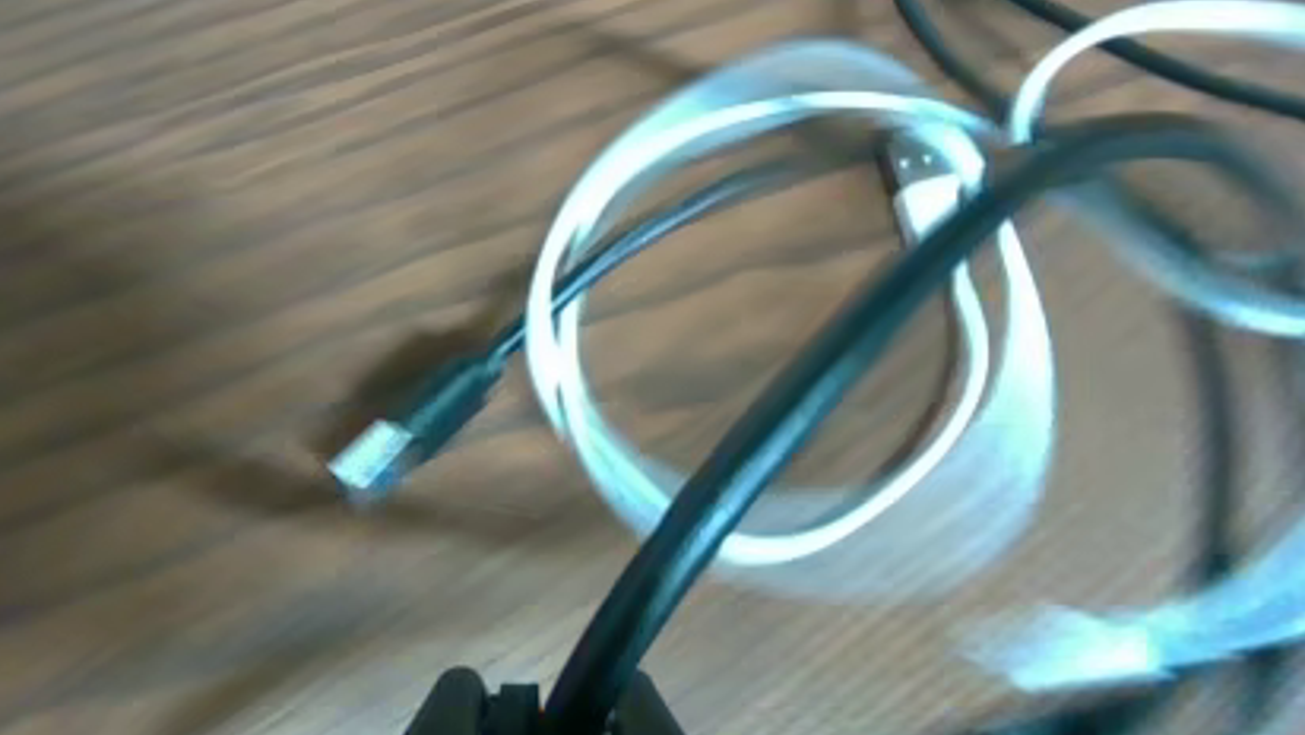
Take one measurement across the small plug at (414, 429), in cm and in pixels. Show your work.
Physical size ≈ 3.6 cm
Edge pixels: (345, 489), (494, 361)
Size in pixels = √((494 − 345)² + (489 − 361)²) = 196 px
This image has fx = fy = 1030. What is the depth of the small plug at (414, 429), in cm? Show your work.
Depth = focal length × physical size ÷ size in pixels = 1030 × 3.6 ÷ 196 = 18.9 cm
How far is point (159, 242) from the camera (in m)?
0.181
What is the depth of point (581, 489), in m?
0.193
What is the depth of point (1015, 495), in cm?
22.2
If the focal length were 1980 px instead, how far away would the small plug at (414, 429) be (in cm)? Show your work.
Depth = focal length × physical size ÷ size in pixels = 1980 × 3.6 ÷ 196 = 36.4 cm
